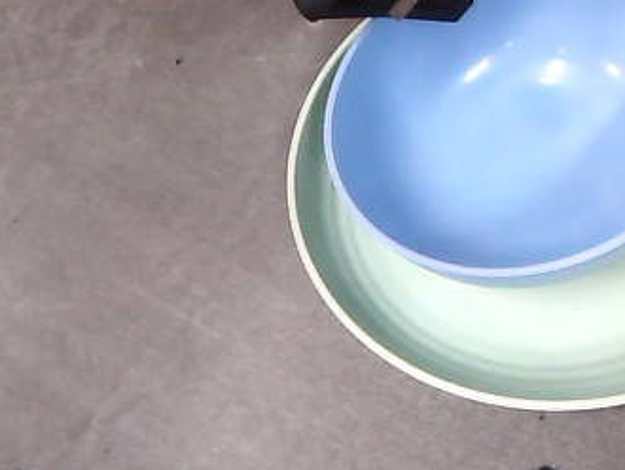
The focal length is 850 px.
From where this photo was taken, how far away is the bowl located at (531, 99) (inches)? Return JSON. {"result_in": 14.2}
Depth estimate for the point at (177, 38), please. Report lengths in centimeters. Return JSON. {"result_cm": 42.7}
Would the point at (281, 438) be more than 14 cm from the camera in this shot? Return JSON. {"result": true}
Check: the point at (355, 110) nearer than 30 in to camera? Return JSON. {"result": true}
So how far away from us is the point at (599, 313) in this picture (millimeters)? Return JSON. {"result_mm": 323}
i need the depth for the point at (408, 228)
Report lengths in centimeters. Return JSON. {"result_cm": 33.1}
